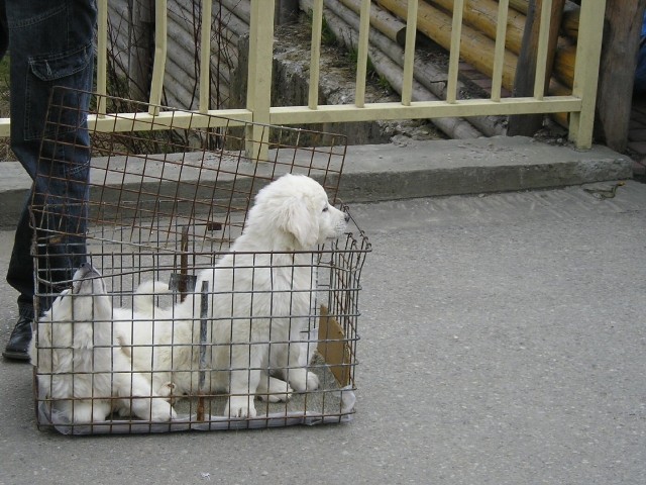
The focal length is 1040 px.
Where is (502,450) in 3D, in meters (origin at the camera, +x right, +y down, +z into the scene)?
(0.58, 0.67, 3.35)

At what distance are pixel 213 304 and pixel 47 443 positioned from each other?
0.69m

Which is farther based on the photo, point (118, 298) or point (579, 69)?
point (579, 69)

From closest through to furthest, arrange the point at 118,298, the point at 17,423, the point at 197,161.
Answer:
the point at 17,423, the point at 118,298, the point at 197,161

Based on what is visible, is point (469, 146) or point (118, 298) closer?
point (118, 298)

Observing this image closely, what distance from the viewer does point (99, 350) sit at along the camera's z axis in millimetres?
3289

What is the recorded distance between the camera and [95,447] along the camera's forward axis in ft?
10.7

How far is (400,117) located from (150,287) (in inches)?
102

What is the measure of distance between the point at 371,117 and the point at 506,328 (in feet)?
6.49

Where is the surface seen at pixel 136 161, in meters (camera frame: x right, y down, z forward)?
(-1.05, -0.46, 5.86)

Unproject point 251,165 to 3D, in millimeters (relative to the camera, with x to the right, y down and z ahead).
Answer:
(-393, -427, 5758)

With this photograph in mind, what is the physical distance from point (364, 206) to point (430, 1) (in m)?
3.05

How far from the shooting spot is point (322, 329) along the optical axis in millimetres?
4012

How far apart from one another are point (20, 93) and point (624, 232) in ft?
10.7

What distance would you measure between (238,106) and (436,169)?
3386 millimetres

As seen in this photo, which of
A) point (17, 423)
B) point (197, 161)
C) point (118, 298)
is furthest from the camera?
point (197, 161)

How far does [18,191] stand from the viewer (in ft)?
17.0

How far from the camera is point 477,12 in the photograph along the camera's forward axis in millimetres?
7477

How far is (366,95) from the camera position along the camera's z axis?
26.3 ft

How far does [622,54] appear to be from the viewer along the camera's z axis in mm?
6172

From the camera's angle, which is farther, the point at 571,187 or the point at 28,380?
the point at 571,187

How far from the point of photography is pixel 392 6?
27.5ft

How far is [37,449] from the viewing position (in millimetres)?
3240
